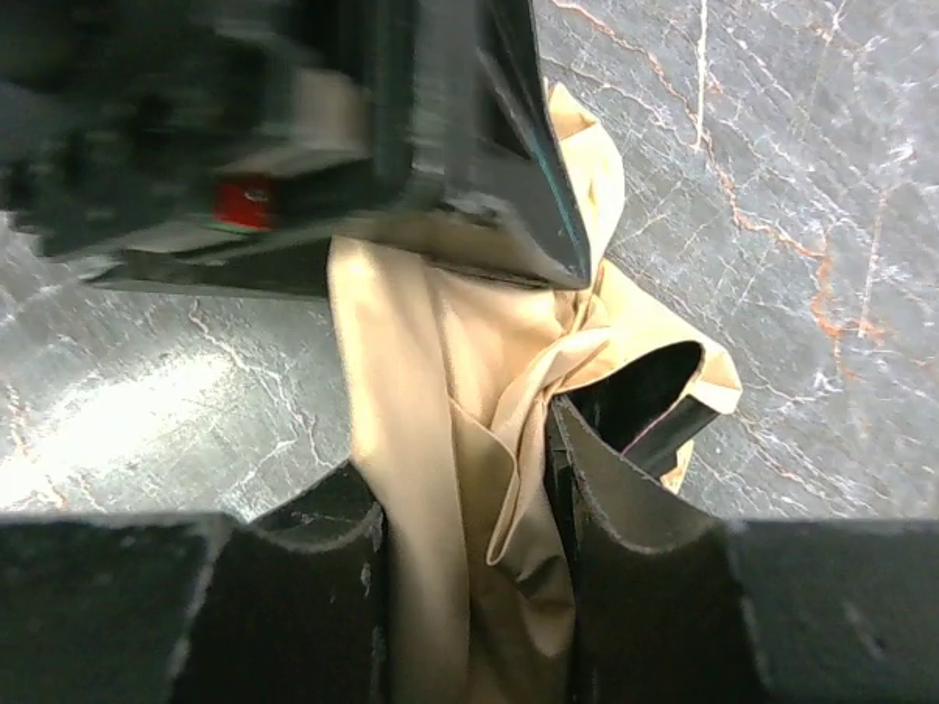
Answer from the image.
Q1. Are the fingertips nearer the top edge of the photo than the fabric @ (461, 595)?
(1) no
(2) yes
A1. (2)

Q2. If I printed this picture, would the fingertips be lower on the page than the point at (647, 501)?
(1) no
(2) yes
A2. (1)

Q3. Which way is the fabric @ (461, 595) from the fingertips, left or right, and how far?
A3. left 0.4 centimetres

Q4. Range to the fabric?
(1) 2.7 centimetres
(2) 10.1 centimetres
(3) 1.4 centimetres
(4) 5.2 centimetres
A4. (2)

